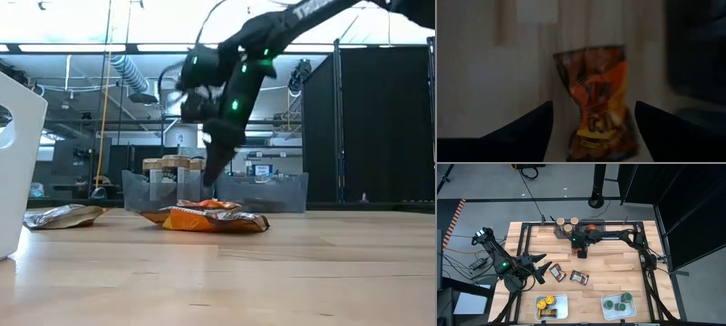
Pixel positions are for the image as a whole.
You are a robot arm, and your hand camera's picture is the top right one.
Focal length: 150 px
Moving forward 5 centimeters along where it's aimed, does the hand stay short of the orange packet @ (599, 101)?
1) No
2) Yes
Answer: 1
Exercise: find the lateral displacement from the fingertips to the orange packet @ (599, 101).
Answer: right 0.7 centimeters
